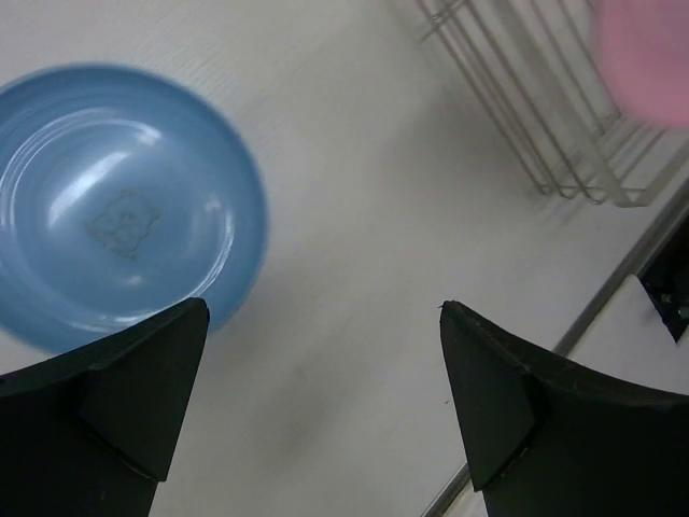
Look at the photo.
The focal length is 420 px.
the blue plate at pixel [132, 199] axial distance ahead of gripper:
14 centimeters
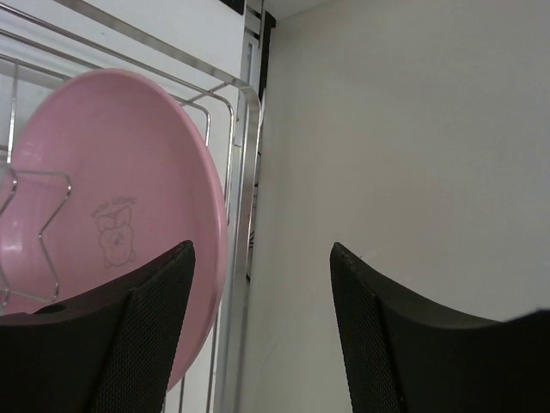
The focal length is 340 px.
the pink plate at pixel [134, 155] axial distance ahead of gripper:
7 centimeters
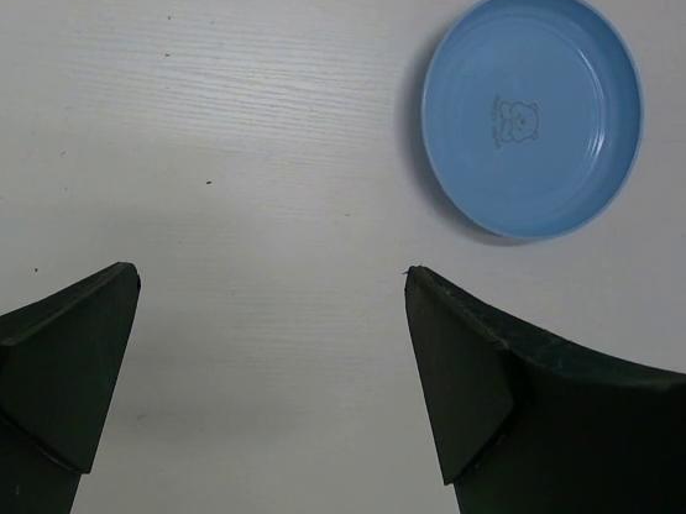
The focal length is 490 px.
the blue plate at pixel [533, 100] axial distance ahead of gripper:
25 centimeters
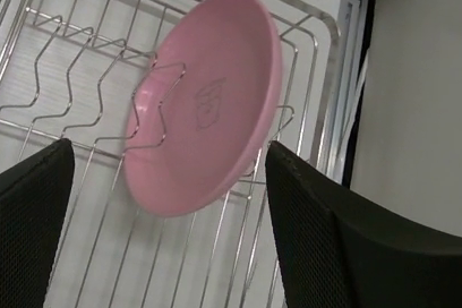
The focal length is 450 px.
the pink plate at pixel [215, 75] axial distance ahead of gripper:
18 centimeters
